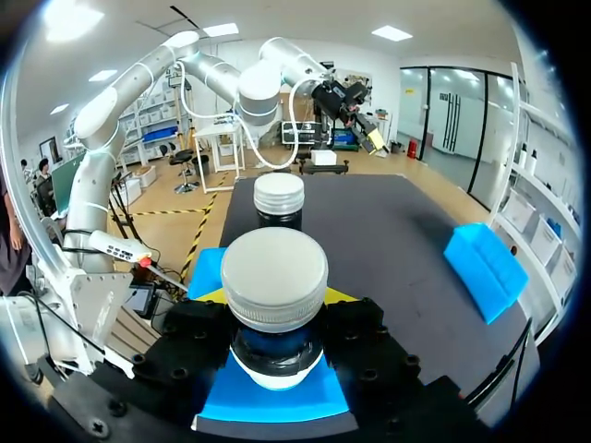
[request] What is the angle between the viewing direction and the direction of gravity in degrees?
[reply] 54
